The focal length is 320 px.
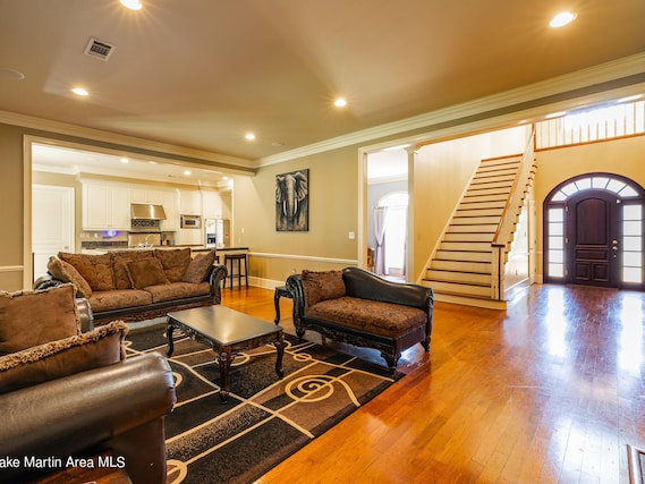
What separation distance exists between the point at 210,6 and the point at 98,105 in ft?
8.73

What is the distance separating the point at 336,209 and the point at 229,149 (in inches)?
93.3

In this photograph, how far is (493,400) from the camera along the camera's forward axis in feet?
7.79

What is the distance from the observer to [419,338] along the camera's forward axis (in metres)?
3.11

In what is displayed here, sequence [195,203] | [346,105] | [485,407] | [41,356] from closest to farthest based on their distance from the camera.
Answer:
[41,356]
[485,407]
[346,105]
[195,203]

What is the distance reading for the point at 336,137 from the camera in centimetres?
551

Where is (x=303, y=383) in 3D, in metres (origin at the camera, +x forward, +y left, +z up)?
(2.53, 0.16, -1.11)

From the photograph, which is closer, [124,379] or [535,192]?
[124,379]

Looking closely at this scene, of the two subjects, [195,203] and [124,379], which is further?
[195,203]

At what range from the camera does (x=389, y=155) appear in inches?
291

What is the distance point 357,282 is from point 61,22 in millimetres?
3479

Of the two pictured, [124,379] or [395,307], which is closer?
[124,379]

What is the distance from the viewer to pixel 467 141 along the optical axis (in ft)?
26.3

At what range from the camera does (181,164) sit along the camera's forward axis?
19.5ft

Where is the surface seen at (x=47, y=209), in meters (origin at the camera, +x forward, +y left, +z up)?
(6.96, 6.17, 0.74)

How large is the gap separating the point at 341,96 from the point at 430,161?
3.18m

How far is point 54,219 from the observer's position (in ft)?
23.1

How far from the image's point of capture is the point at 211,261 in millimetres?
4626

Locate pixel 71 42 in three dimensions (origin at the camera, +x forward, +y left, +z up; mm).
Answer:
(2644, 2126, 1691)

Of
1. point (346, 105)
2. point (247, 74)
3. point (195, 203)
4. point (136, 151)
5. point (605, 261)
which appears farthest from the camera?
point (195, 203)

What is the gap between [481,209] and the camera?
24.1 feet

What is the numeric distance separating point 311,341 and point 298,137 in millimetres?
3476

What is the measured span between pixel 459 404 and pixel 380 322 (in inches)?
32.1
